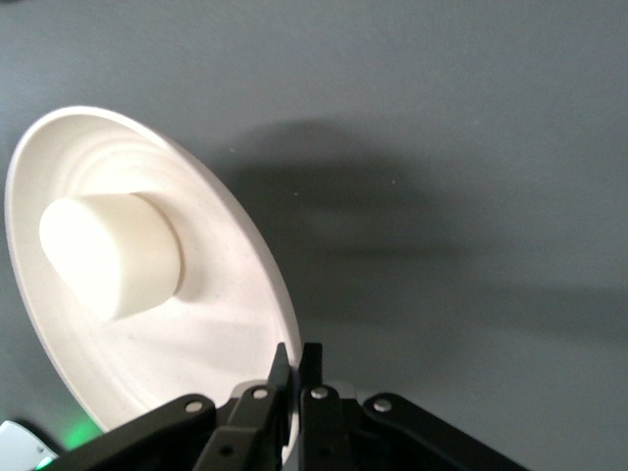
For the plate at pixel (205,335) and the bun at pixel (109,254), which is farther from the camera? Use a full sentence.
In terms of distance to the camera, between the plate at pixel (205,335) and the bun at pixel (109,254) the larger belongs to the plate.
How far away from the viewer does the surface at (173,268) sit? Use a full sentence.
Relative to the camera, the surface at (173,268) sits at a depth of 0.177 m.
What's the z-distance of the surface at (227,44) from the camera? Use a full sentence.
The distance between the lens and the surface at (227,44) is 0.221 m.
What's the depth of the surface at (584,95) in this frame? Use a full sentence.
The range from the camera to the surface at (584,95) is 0.168 m.
Can you tell if the surface at (269,51) is closer to the camera than the surface at (52,242)? Write 1 for yes and 0 for no.
0
How far does the surface at (542,25) lie from the point of view of this shot? Use a full sentence.
The distance from the camera to the surface at (542,25) is 0.163 m.
Checking: how far is the surface at (413,48) from my camera right now? Use a full sentence.
The surface at (413,48) has a depth from the camera of 0.185 m.
